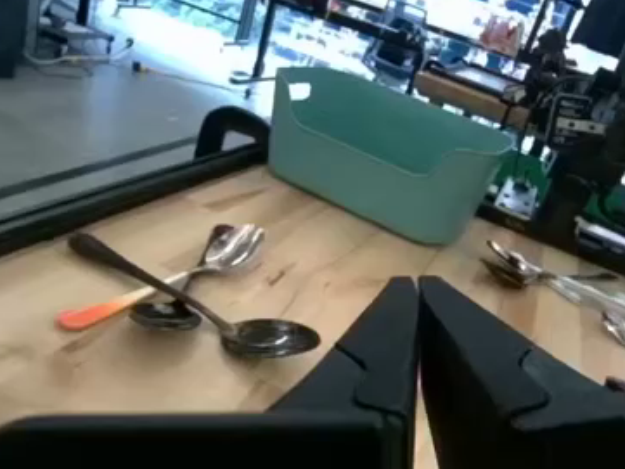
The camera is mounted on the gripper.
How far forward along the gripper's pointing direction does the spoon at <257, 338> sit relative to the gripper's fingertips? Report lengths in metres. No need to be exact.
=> 0.20 m.
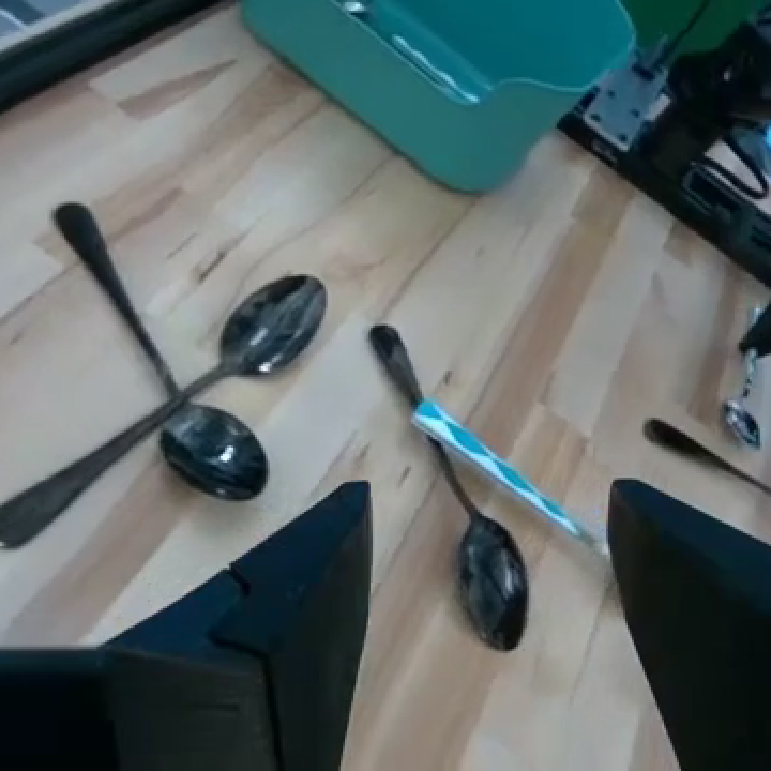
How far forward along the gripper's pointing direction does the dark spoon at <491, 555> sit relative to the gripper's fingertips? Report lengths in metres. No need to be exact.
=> 0.22 m.
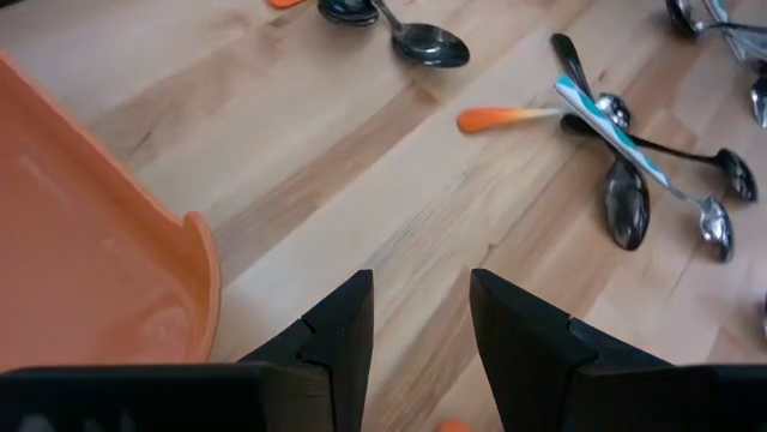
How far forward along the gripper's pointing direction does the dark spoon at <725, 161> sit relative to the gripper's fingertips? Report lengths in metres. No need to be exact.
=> 0.23 m.
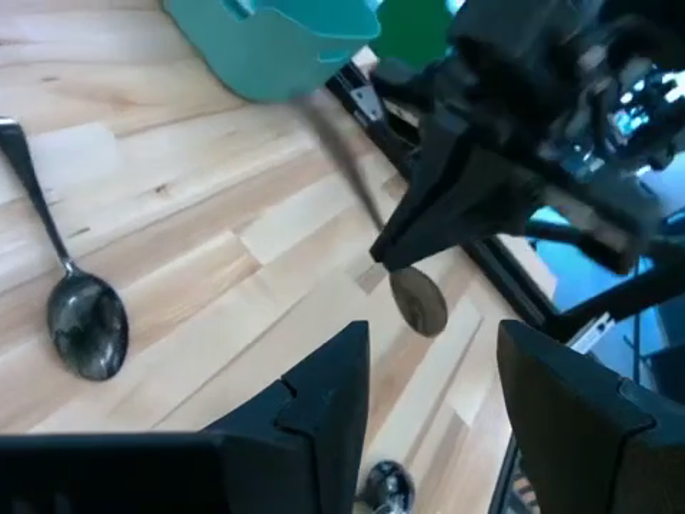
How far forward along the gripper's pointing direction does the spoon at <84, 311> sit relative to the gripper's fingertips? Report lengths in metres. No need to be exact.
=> 0.16 m.
